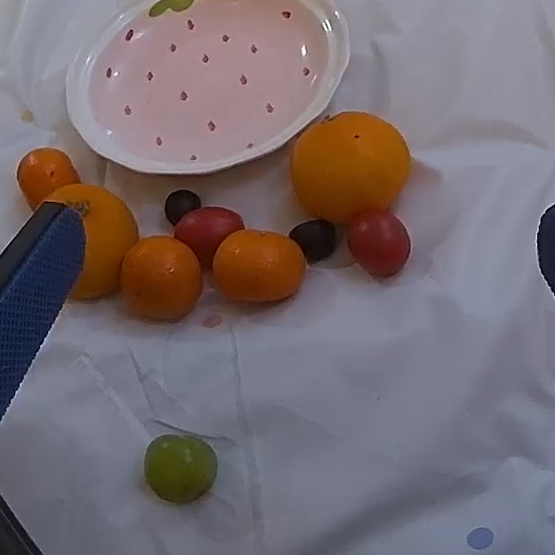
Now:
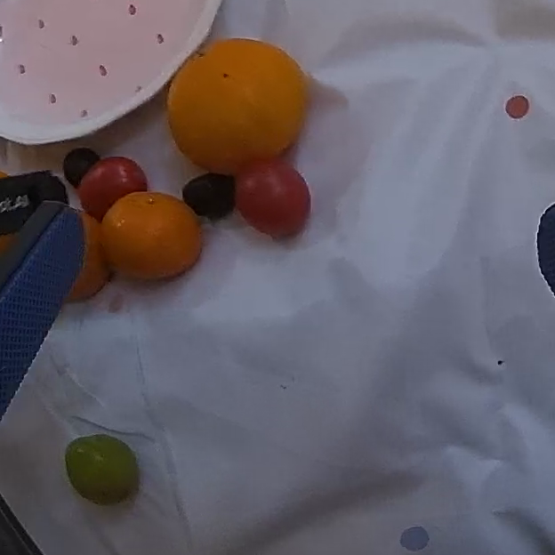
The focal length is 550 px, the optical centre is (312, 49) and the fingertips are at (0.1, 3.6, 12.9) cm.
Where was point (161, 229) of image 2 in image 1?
[277, 258]
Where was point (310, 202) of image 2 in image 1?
[410, 249]
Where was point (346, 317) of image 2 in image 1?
[439, 341]
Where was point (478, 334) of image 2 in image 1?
[542, 365]
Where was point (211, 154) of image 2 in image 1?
[327, 201]
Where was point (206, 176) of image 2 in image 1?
[315, 221]
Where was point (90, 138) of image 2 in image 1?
[202, 178]
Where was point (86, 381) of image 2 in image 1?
[174, 387]
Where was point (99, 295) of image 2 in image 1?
[192, 314]
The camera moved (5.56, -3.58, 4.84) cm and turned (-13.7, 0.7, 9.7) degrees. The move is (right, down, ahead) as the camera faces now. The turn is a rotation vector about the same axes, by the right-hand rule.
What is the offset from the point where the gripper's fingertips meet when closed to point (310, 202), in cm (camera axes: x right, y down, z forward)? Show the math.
Same point in image 1: (410, 249)
Lens distortion: too large to triangulate
Depth ≈ 22.4 cm
Right of the camera ≈ -0.1 cm
Down from the camera ≈ 6.4 cm
From the fingertips = (right, down, depth) − fingertips = (-0.1, 6.4, 22.4) − (0.1, 3.6, 12.9) = (-0.2, 2.8, 9.5) cm
Would closing now pinch that exact spot? no
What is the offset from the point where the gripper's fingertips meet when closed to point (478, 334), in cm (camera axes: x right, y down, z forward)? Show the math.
Same point in image 1: (542, 365)
Lens distortion: too large to triangulate
Depth ≈ 17.3 cm
Right of the camera ≈ 6.0 cm
Down from the camera ≈ 10.3 cm
From the fingertips = (right, down, depth) − fingertips = (6.0, 10.3, 17.3) − (0.1, 3.6, 12.9) = (5.9, 6.7, 4.4) cm
Would closing now pinch that exact spot? no
